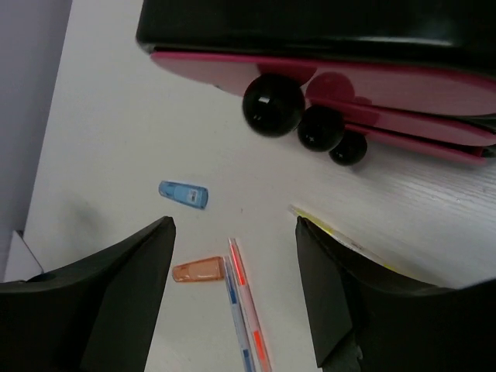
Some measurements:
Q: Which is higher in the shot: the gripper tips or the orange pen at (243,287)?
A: The gripper tips are higher in the shot.
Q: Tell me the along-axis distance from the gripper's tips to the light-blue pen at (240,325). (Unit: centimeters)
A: About 1.3cm, forward only.
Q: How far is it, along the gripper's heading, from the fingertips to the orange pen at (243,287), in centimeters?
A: Approximately 4.6cm.
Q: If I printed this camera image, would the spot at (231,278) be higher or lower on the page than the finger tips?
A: In the camera image, the spot at (231,278) appears lower than the finger tips.
